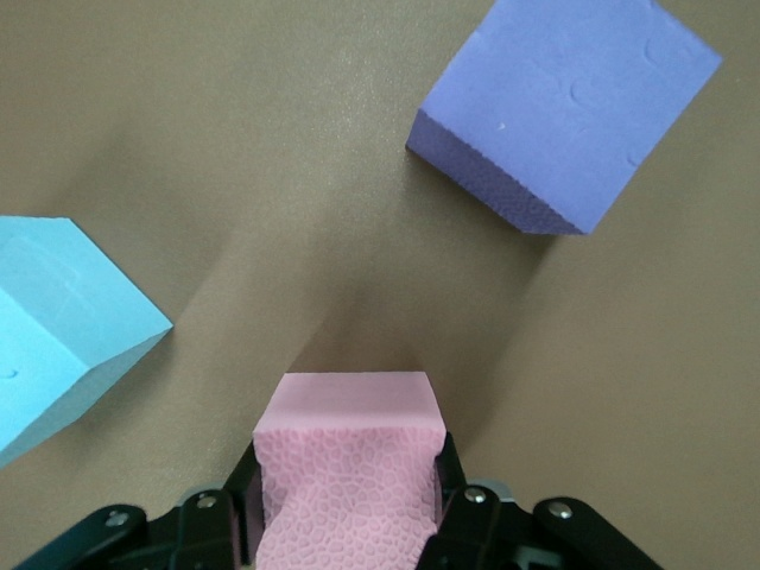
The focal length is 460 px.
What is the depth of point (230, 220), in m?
0.18
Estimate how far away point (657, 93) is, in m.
0.12
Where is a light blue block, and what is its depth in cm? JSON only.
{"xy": [77, 325], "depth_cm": 14.4}
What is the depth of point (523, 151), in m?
0.13
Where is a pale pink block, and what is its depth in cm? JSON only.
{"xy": [347, 444], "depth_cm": 13.4}
